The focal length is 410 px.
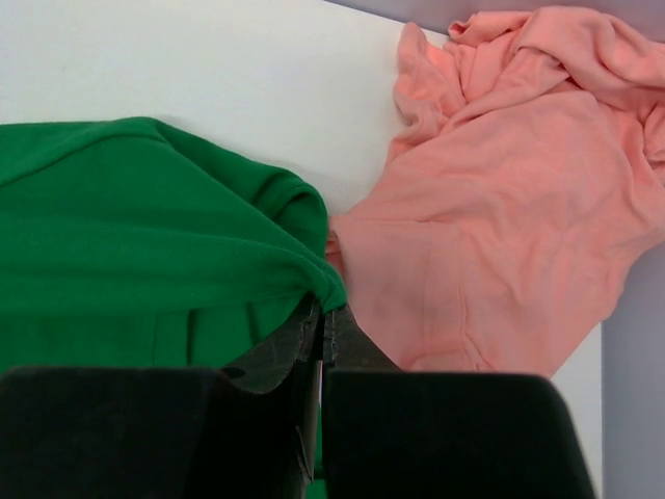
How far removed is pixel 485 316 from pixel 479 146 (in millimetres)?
121

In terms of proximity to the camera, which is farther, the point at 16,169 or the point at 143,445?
the point at 16,169

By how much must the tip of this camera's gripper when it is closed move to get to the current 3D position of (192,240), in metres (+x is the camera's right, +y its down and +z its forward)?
(-0.063, -0.021, 0.040)

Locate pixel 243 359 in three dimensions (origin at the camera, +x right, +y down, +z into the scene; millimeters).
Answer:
(-20, 23, 83)

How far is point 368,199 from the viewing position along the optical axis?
0.882 feet

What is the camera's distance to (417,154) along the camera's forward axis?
27.7 centimetres

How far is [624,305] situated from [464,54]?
27.6 centimetres

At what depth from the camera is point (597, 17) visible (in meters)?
0.28

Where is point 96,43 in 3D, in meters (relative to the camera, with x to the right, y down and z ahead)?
(-0.140, -0.117, 0.231)

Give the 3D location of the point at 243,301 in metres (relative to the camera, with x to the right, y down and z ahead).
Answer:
(-0.046, 0.026, 0.194)

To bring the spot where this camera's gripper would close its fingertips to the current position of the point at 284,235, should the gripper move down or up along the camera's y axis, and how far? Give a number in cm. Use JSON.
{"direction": "up", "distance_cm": 2.4}

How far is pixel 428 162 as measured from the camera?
0.907ft

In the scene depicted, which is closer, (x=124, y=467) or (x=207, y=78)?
(x=124, y=467)

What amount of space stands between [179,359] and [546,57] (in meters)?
0.30

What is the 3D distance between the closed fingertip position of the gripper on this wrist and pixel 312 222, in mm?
88

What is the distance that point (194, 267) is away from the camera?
18.6cm

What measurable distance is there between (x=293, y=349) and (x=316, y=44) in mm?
249

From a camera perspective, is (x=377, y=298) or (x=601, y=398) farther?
(x=601, y=398)

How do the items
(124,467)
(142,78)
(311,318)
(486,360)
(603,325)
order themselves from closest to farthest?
(124,467)
(311,318)
(142,78)
(486,360)
(603,325)

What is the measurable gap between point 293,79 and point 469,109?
0.12 metres

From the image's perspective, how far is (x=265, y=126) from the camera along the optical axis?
262mm

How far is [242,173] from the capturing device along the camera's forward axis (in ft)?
0.77

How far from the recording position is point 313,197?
0.23 m

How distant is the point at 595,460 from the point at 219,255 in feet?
1.19

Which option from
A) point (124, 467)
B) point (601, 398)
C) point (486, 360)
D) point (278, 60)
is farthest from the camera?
point (601, 398)

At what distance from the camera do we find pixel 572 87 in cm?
30.7

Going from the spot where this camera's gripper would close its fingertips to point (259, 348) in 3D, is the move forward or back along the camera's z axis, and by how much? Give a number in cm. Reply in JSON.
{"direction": "back", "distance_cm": 5.9}
